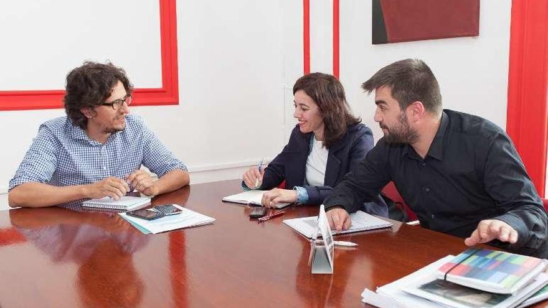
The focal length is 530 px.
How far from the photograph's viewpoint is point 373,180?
6.68 feet

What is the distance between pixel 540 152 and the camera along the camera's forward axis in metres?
2.52

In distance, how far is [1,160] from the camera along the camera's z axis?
306 centimetres

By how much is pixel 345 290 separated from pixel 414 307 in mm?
184

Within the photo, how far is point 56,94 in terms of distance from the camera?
3162 mm

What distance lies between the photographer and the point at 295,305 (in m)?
1.14

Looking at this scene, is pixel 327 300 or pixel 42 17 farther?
pixel 42 17

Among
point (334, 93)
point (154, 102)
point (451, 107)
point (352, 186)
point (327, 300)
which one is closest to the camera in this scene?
point (327, 300)

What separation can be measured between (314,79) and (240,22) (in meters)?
1.46

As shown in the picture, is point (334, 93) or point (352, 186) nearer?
point (352, 186)

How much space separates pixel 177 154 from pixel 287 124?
35.5 inches

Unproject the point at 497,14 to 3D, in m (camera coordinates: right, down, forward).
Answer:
(1.11, -0.69, 2.65)

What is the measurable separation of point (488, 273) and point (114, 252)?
101 centimetres

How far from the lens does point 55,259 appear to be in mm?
1491

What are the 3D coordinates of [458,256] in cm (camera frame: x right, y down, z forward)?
(44, 24, 127)

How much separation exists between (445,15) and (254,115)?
5.27ft

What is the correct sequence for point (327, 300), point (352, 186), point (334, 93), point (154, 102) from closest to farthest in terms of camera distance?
point (327, 300) → point (352, 186) → point (334, 93) → point (154, 102)

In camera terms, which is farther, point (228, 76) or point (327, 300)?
point (228, 76)

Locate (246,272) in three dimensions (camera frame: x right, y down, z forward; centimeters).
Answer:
(-7, 30, 135)

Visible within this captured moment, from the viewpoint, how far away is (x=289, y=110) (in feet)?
13.2

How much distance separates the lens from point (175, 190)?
2461mm

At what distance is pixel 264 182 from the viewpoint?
2566 millimetres

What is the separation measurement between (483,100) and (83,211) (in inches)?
79.6
